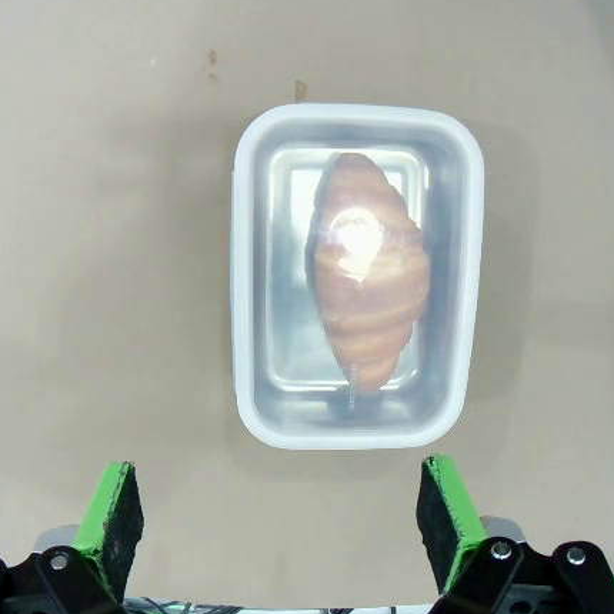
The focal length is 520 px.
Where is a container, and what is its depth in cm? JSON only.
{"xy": [299, 401], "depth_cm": 35.1}
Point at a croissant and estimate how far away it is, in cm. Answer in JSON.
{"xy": [369, 269], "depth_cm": 28.1}
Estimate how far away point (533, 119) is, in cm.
29.2
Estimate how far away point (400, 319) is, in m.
0.292
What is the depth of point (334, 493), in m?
0.372
